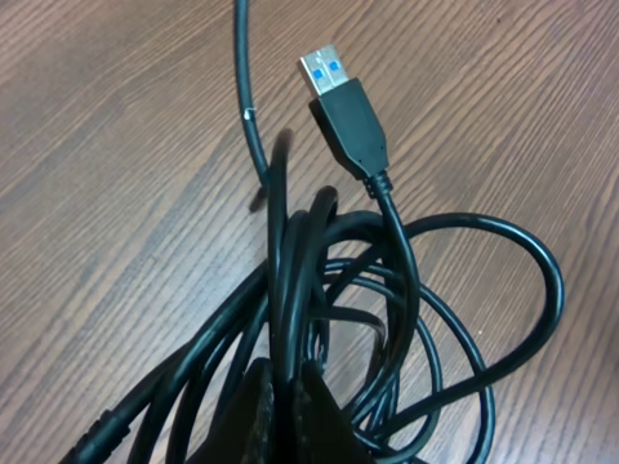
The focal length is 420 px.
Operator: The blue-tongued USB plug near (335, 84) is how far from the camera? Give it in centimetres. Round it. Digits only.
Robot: 12
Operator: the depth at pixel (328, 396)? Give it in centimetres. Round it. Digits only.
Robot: 7
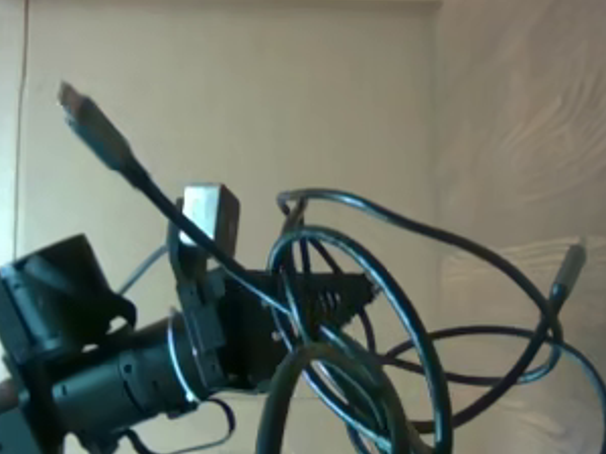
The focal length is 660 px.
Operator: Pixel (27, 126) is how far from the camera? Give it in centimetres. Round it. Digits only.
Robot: 102
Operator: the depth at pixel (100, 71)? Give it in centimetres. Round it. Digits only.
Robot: 104
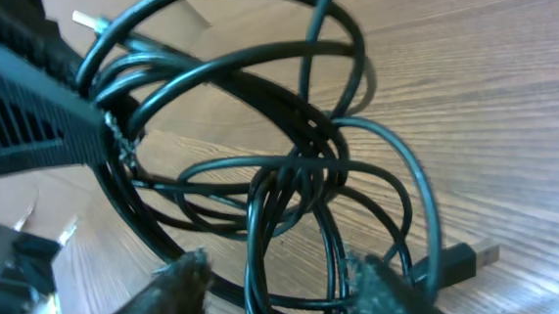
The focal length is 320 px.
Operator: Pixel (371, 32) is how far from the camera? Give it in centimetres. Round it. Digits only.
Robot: 44
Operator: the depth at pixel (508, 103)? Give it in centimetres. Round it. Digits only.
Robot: 26
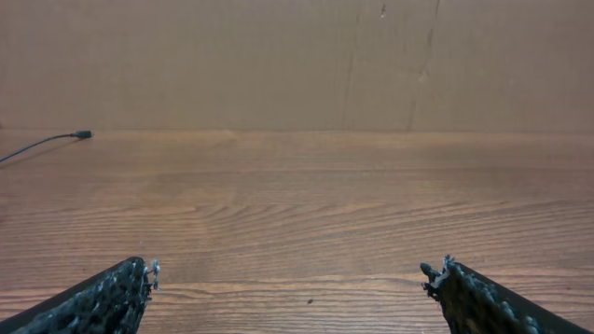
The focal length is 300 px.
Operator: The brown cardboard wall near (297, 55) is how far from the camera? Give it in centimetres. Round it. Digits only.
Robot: 56
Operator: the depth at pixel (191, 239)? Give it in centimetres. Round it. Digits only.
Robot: 34
